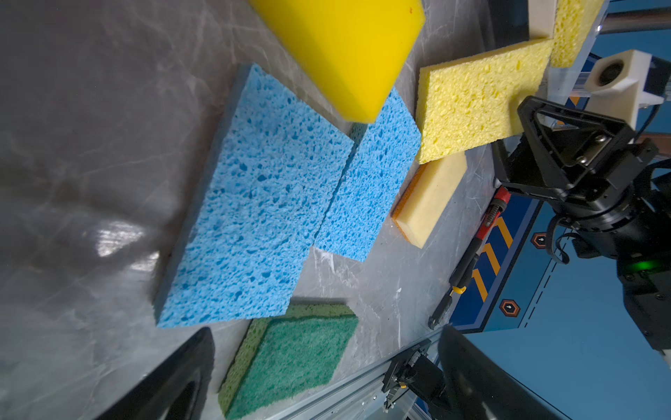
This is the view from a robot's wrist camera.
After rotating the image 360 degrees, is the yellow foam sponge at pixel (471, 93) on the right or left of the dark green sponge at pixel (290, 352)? right
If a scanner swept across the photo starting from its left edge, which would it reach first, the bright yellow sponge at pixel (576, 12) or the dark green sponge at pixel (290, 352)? the dark green sponge
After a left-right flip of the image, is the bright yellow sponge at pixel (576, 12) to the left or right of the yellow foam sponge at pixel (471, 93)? left
